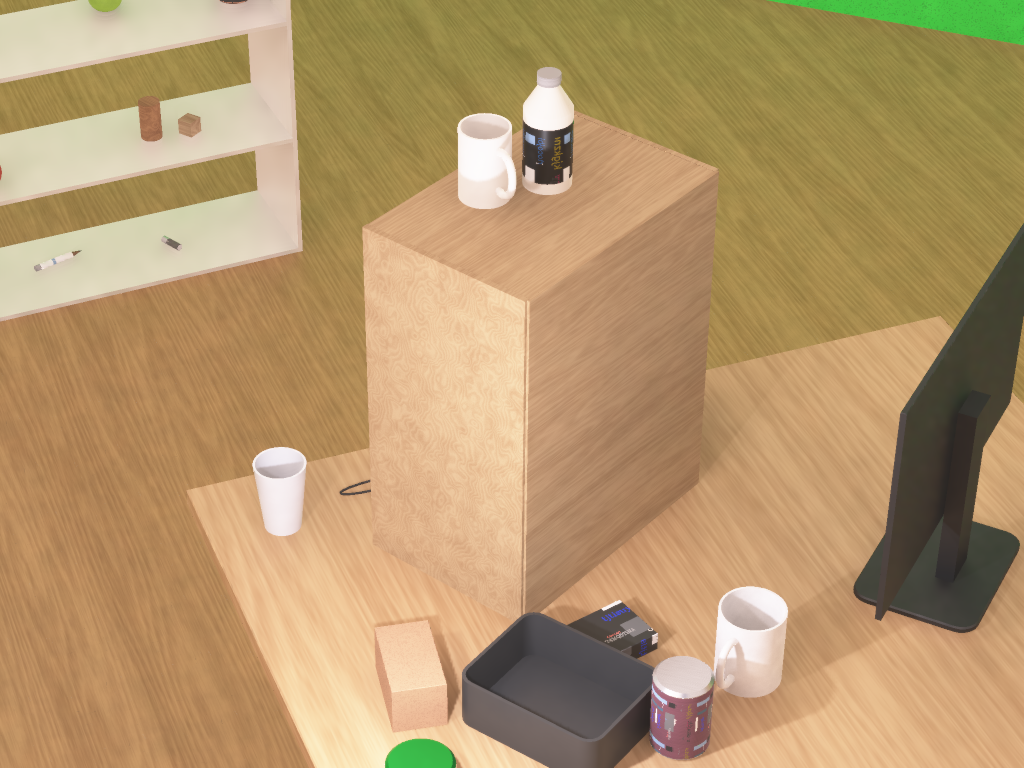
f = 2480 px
The cup seen at (281,488) has a depth from the camera of 328 centimetres.
Of the can seen at (681,707) and pixel (714,360), the more distant from the viewpoint is pixel (714,360).
The distance from the camera to the mug seen at (750,641) is 303 centimetres.
The real-world distance between the mug seen at (750,641) and pixel (699,669) is approximately 10 centimetres.
From where the picture was taken, pixel (699,669) is about 297 centimetres away.
